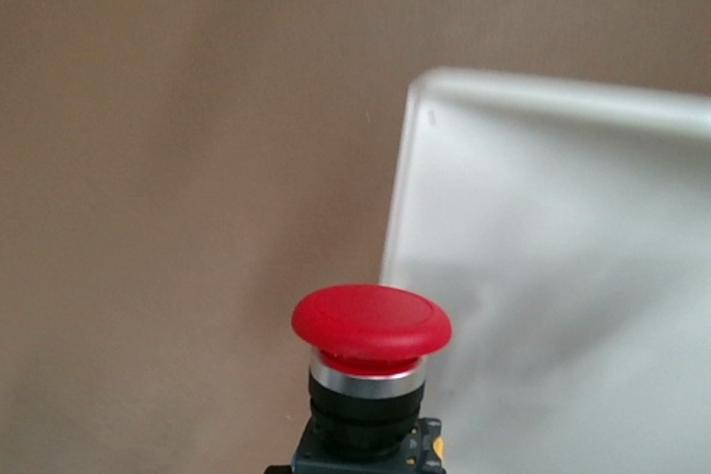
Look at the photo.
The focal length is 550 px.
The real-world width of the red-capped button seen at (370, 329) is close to 4 cm.
